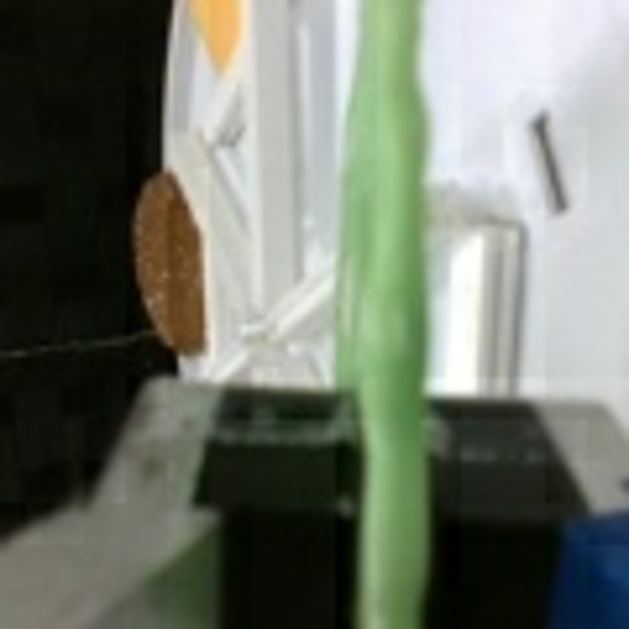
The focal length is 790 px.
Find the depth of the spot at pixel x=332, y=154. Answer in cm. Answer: 19.4 cm
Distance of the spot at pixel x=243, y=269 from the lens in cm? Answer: 22.2 cm
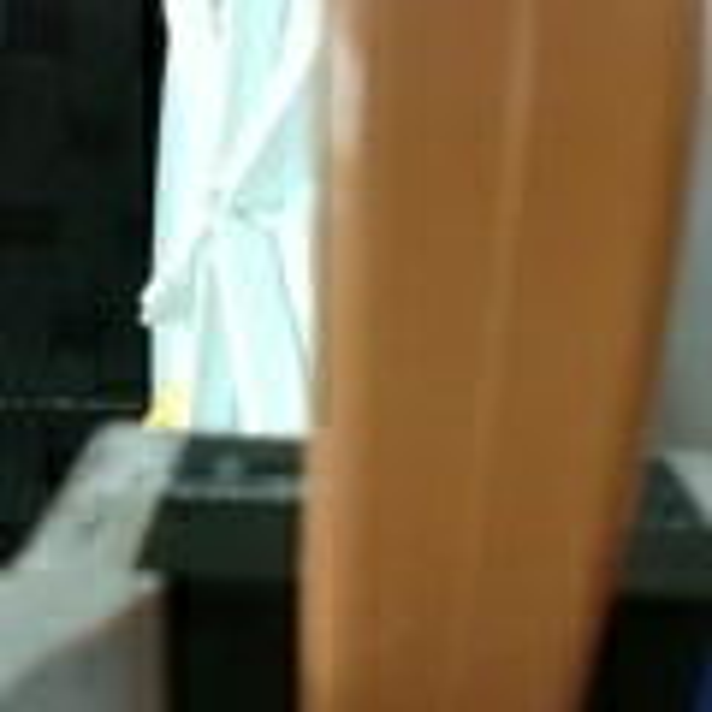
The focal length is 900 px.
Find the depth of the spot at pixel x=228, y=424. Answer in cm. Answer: 20.6 cm
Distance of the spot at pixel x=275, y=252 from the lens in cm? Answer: 17.8 cm
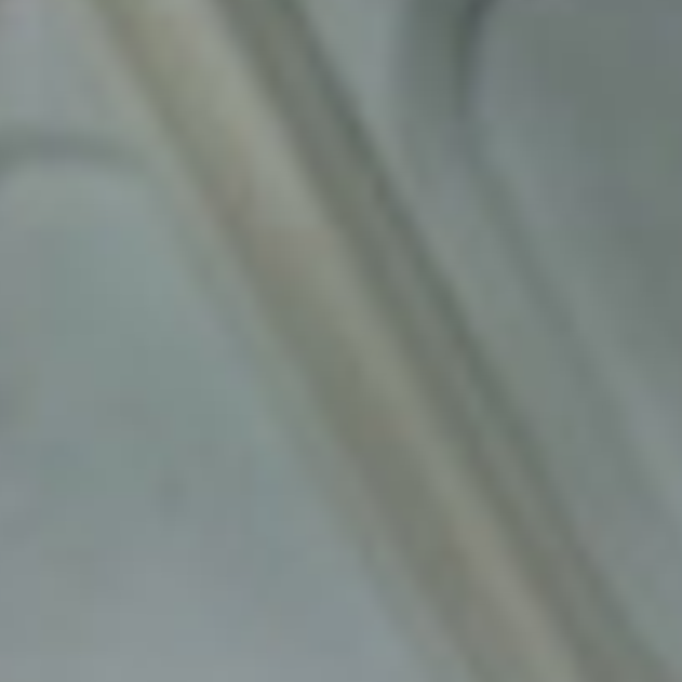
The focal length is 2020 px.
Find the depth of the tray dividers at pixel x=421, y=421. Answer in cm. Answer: 11.8 cm
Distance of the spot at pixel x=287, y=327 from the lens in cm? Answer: 10.8 cm
